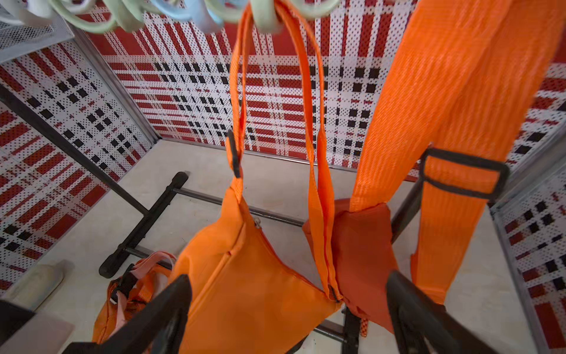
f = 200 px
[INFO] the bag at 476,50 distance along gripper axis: 5 centimeters
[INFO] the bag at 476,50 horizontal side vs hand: Right
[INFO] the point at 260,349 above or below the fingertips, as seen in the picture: Below
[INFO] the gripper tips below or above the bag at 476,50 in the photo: Below
